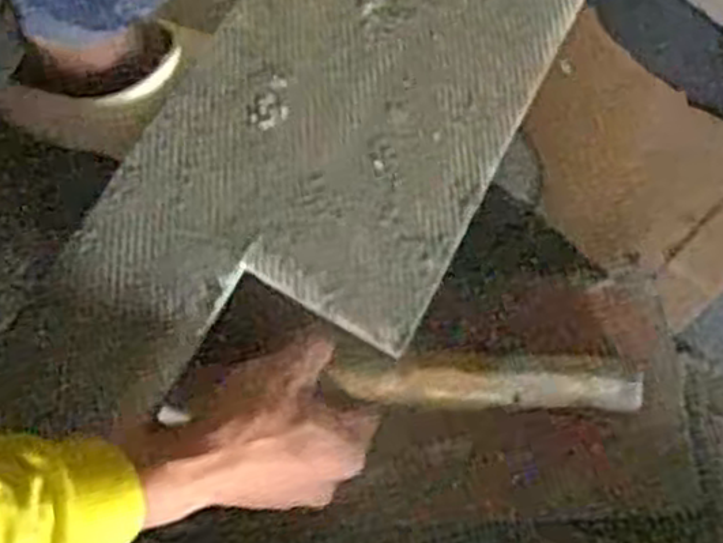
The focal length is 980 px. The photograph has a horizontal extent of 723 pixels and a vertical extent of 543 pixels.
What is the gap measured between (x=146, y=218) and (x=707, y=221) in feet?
4.83

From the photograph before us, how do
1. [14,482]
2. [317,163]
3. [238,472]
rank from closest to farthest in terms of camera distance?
1. [14,482]
2. [238,472]
3. [317,163]

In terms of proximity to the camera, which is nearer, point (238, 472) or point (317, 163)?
point (238, 472)

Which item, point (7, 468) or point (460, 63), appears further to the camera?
point (460, 63)

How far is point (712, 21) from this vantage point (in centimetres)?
188.2

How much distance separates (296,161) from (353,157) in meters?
0.03

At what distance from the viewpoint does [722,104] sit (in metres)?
1.88

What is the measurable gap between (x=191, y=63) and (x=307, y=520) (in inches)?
10.76

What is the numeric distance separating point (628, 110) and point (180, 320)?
156.0 centimetres

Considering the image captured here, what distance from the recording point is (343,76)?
58.8 cm

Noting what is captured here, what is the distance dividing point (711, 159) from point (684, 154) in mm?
49

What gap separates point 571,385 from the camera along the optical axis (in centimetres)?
59.5

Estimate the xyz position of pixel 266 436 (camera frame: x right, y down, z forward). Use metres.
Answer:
(-0.048, 0.080, 0.501)

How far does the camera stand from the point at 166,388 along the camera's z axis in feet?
1.70

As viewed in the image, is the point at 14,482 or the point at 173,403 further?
the point at 173,403

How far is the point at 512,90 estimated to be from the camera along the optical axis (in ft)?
1.99

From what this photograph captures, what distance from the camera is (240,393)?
528 millimetres

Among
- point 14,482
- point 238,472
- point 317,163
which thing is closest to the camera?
point 14,482

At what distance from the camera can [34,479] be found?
42.4 cm

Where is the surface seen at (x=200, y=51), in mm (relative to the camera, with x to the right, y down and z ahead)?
(-98, -134, 580)

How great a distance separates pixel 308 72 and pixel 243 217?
10.1 cm

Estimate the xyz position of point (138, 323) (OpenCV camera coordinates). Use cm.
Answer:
(-11.9, 2.6, 52.3)

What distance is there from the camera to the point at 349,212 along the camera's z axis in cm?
56.6
